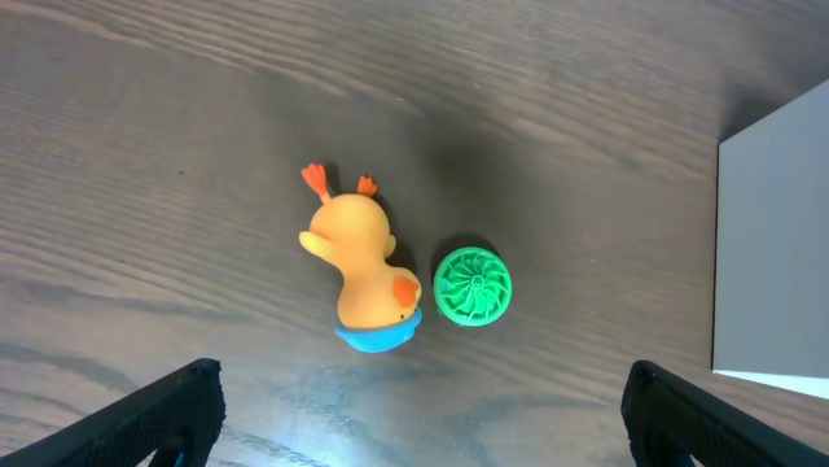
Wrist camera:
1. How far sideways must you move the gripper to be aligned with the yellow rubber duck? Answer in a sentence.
I need to move sideways to line up with the yellow rubber duck, and the move is 0.031 m left.
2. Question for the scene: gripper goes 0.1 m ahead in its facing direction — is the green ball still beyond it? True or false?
True.
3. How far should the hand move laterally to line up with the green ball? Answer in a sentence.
For the fingers to line up with the green ball, the hand should shift 0.036 m right.
